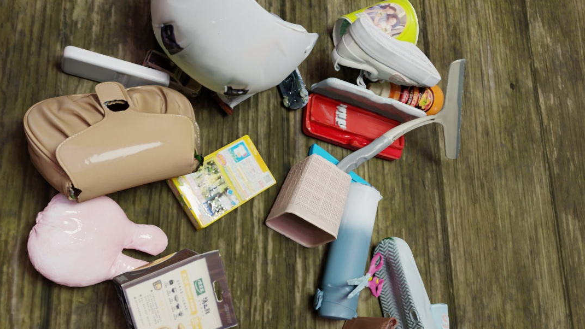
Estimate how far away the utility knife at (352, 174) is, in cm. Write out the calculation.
Edge pixels: (309, 147), (372, 186)
True span across the view ≈ 12.6 cm
Span in the image = √((372 - 309)² + (186 - 147)²) = 74 px
Focal length ≈ 500 px
Distance = focal length × true span / span in the image = 500 × 12.6 / 74 = 85.1 cm
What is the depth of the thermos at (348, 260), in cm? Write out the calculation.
Edge pixels: (361, 183), (333, 319)
True span across the view ≈ 22.0 cm
Span in the image = √((361 - 333)² + (319 - 183)²) = 139 px
Distance = focal length × true span / span in the image = 500 × 22.0 / 139 = 79.1 cm
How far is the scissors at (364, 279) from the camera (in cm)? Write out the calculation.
Edge pixels: (377, 252), (377, 297)
True span across the view ≈ 6.8 cm
Span in the image = 297 - 252 = 45 px
Distance = focal length × true span / span in the image = 500 × 6.8 / 45 = 75.6 cm
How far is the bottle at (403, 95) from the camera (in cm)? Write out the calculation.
Edge pixels: (367, 88), (443, 94)
True span across the view ≈ 14.1 cm
Span in the image = √((443 - 367)² + (94 - 88)²) = 76 px
Distance = focal length × true span / span in the image = 500 × 14.1 / 76 = 92.8 cm
